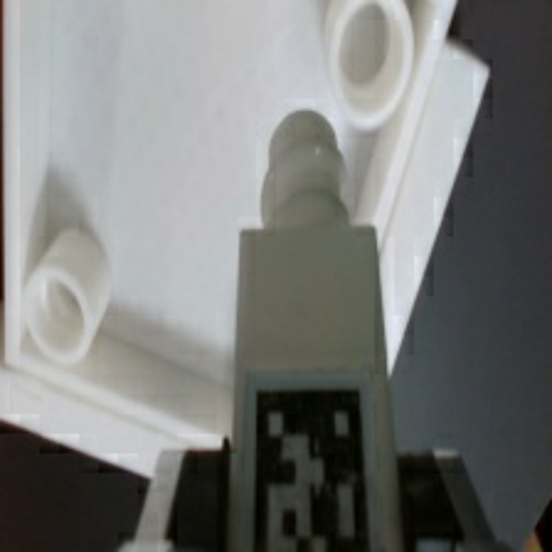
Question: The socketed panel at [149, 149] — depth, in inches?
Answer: The depth is 7.6 inches.

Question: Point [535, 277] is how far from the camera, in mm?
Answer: Roughly 218 millimeters from the viewpoint.

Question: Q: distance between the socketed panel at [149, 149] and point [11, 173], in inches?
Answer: roughly 2.7 inches

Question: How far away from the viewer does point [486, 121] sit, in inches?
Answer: Roughly 7.6 inches from the viewpoint.

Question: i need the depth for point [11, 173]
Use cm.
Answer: It's roughly 19.3 centimeters from the lens.

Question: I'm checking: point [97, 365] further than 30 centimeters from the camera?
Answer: No.

